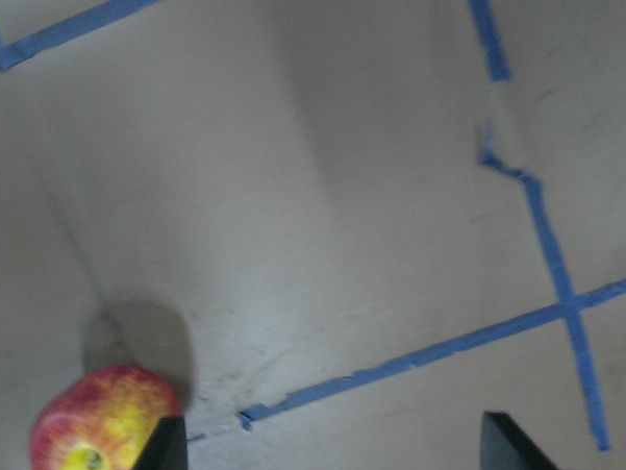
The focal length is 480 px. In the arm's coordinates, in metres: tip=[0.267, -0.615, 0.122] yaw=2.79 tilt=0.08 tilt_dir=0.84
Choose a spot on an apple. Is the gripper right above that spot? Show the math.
Apple: pixel (90, 435)
Where the gripper would land: (322, 314)
Gap right in the picture ≈ -0.115 m
Gap up in the picture ≈ -0.042 m
Picture right, in the arm's axes = (cos(yaw), sin(yaw)) = (cos(2.79), sin(2.79)) = (-0.939, 0.344)
Picture up, in the arm's axes = (-sin(yaw), cos(yaw)) = (-0.344, -0.939)
Move = gap right × picture right + gap up × picture up = -0.115 × (-0.939, 0.344) + (-0.042) × (-0.344, -0.939) = (0.122, 0.000) m
Target = tip + move = (0.267, -0.615) + (0.122, 0.000) = (0.389, -0.615) m
Length of the move = √(0.122² + 0.000²) = 0.122 m
Lined up (within 0.02 m)? 0.122 ≥ 0.02, so no
